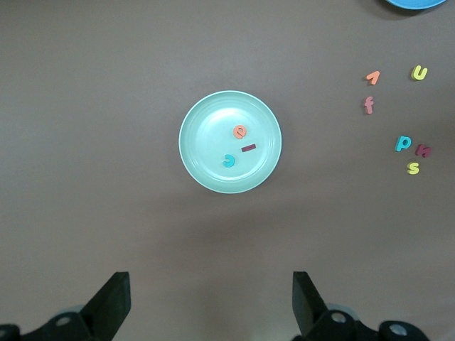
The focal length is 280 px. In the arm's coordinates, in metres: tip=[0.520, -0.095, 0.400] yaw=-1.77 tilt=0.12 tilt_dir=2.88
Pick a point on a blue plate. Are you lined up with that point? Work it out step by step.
Blue plate: pixel (229, 138)
Spot straight below the gripper: (226, 163)
Error right in the picture ~ 0.009 m
Error up in the picture ~ 0.048 m
Picture right, in the arm's axes = (cos(yaw), sin(yaw)) = (cos(-1.77), sin(-1.77)) = (-0.198, -0.980)
Picture up, in the arm's axes = (-sin(yaw), cos(yaw)) = (0.980, -0.198)
Move = error right * picture right + error up * picture up = 0.009 * (-0.198, -0.980) + 0.048 * (0.980, -0.198) = (0.045, -0.018) m
Target = tip + move = (0.520, -0.095) + (0.045, -0.018) = (0.565, -0.113) m
Length of the move = sqrt(0.045**2 + (-0.018)**2) = 0.048 m
Lined up (within 0.02 m)? 0.048 >= 0.02, so no
